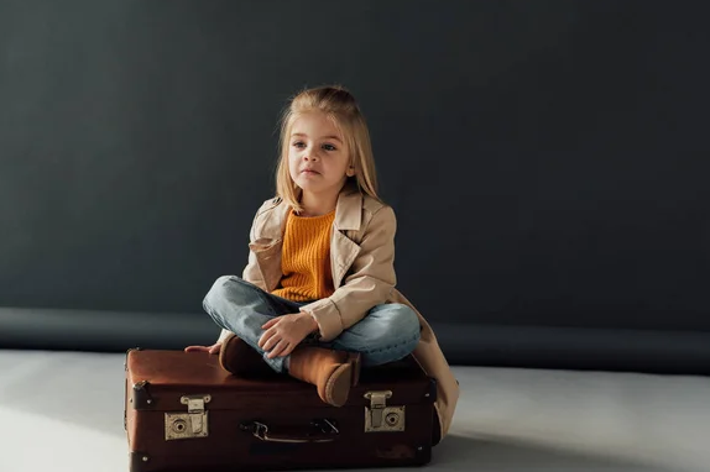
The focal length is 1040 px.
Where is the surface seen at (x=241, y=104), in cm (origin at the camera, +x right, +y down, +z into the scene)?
(-42, -49, 389)

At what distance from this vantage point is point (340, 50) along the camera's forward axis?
151 inches

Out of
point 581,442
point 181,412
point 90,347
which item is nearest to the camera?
point 181,412

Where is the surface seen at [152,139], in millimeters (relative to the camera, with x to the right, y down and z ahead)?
(-758, -364, 3917)

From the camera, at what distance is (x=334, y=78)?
3.86 meters

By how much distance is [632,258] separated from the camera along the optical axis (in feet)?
12.7

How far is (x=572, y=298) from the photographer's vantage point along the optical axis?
3.90 m

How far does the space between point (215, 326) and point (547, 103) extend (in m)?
1.46

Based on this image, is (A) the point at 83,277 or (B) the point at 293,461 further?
(A) the point at 83,277

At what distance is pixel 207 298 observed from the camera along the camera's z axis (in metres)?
2.68

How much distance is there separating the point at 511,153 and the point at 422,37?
0.54 metres

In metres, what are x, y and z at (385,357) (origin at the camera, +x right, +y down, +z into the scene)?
(0.07, 0.30, 2.57)

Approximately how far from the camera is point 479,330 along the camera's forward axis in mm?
3839

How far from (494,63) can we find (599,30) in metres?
0.40

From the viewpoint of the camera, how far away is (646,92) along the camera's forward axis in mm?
3807

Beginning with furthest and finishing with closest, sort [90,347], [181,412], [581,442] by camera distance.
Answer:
[90,347], [581,442], [181,412]

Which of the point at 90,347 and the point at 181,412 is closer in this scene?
the point at 181,412

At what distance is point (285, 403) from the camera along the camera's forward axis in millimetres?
2463

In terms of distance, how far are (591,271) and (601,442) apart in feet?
3.76

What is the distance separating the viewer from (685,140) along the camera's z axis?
3806 mm

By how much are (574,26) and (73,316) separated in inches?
83.7

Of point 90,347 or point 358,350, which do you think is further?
point 90,347

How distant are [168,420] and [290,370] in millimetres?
307
